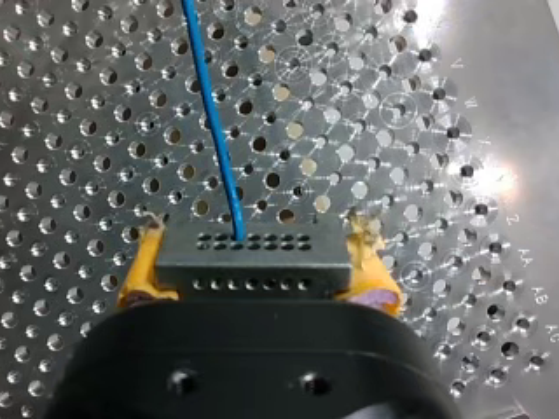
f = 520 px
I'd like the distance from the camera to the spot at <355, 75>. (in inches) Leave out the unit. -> 10.3
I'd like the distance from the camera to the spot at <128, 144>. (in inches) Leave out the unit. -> 10.6
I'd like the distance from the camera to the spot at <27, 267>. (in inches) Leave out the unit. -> 10.9
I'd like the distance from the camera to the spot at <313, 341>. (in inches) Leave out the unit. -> 3.1
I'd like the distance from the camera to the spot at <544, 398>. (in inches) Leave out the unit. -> 10.5
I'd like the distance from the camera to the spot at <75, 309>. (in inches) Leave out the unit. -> 10.8
